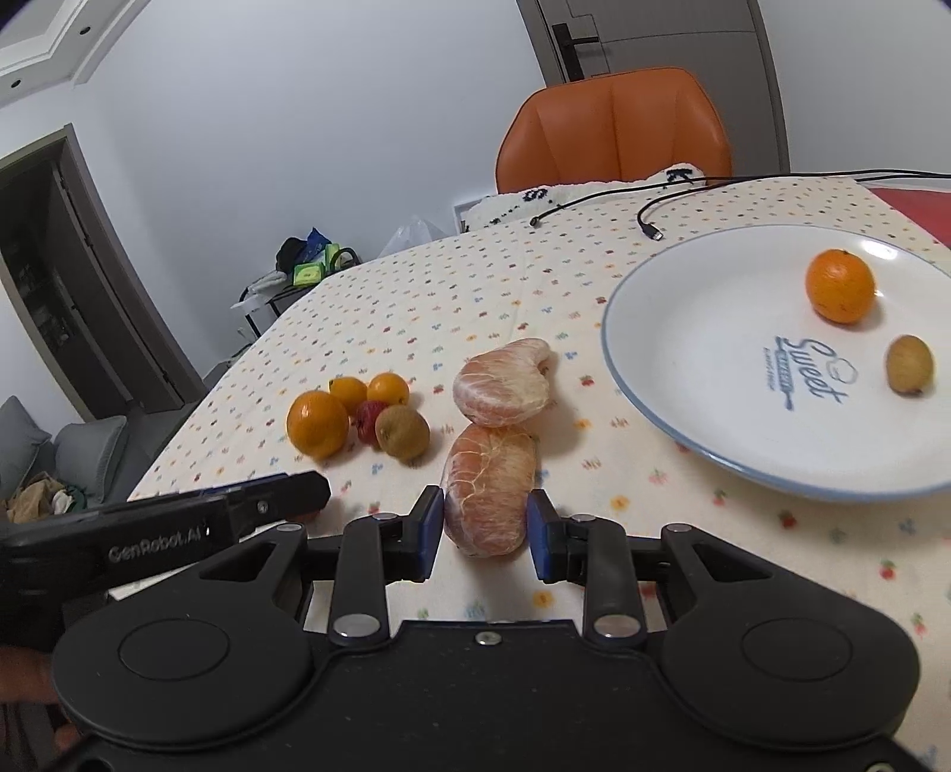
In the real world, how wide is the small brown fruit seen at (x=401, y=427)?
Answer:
Approx. 2.8 cm.
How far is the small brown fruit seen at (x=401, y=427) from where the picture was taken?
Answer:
Approx. 21.0 cm.
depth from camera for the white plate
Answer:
Approx. 21.7 cm.
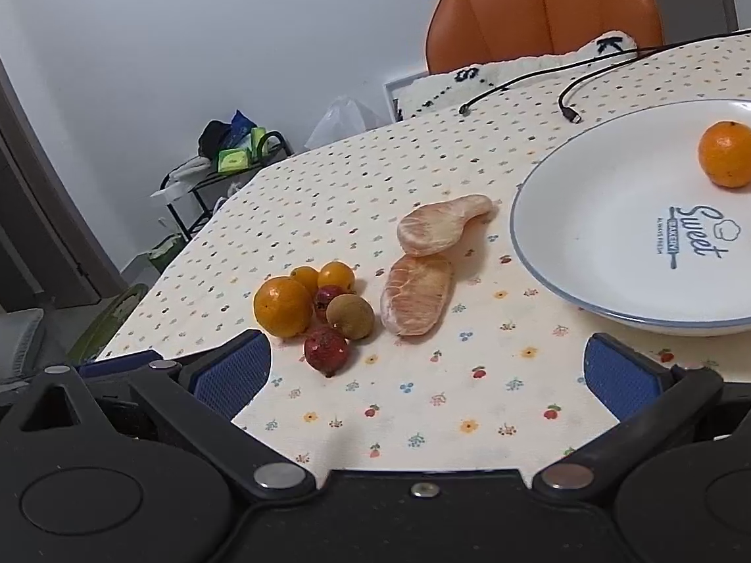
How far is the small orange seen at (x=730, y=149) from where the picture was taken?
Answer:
Approx. 24.3 cm.
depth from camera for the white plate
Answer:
Approx. 28.2 cm.
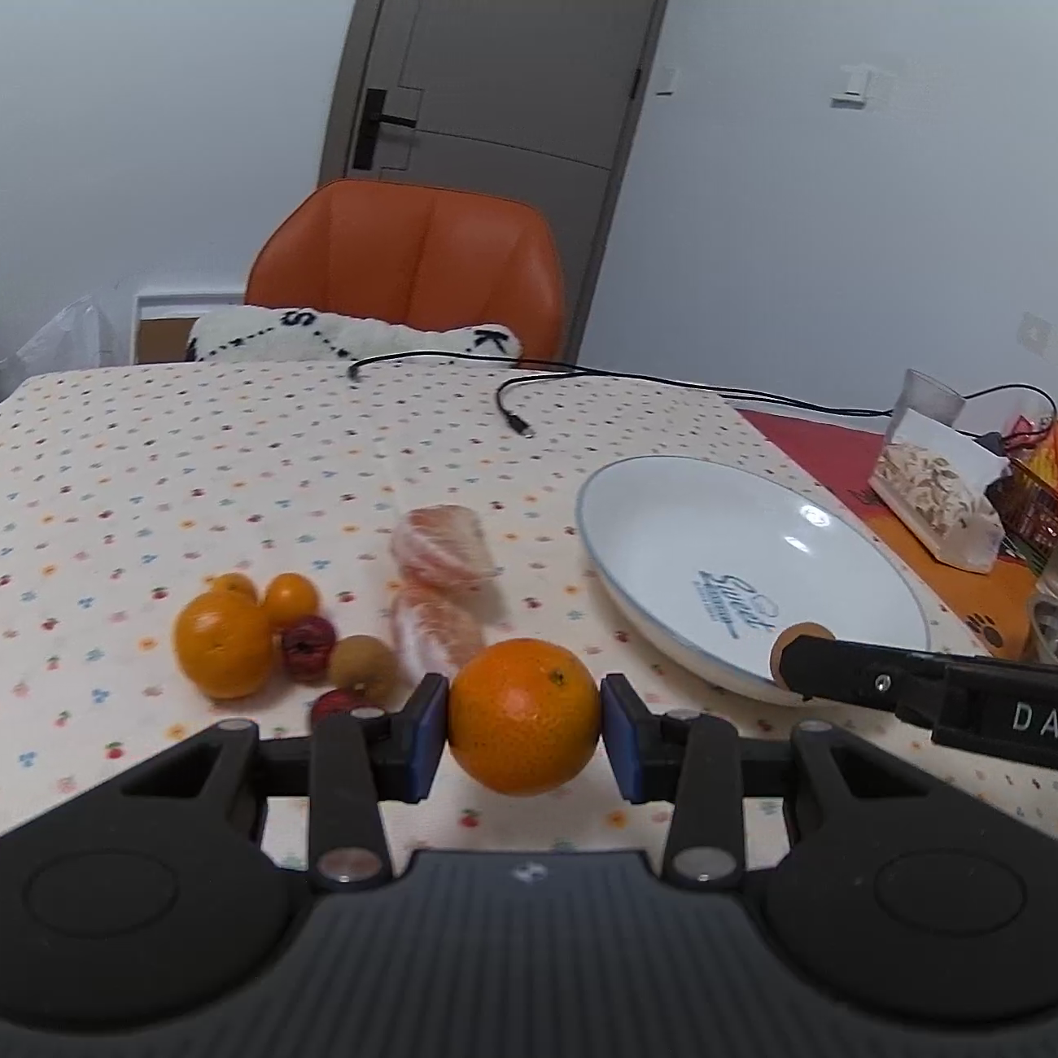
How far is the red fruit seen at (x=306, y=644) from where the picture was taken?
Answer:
Approx. 21.7 cm.
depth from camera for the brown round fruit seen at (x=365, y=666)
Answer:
Approx. 20.9 cm.
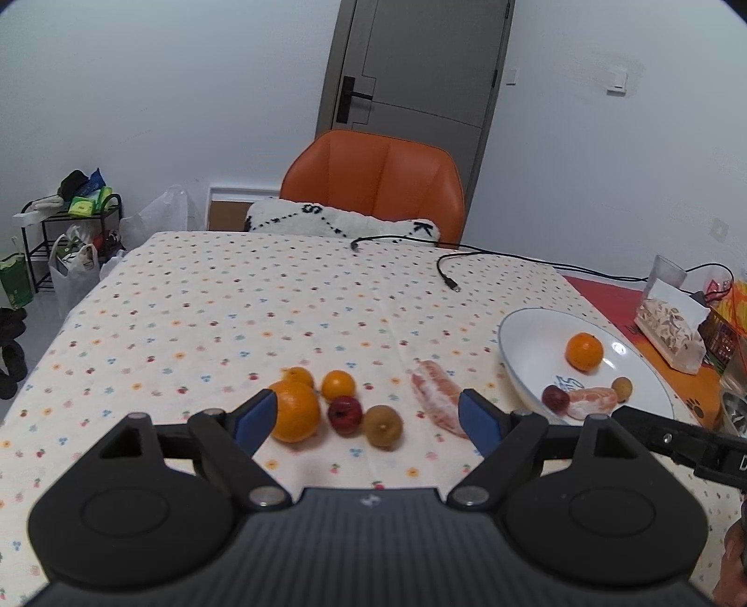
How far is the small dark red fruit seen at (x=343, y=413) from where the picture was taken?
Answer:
Approx. 21.8 cm.
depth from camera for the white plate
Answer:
Approx. 33.9 cm.
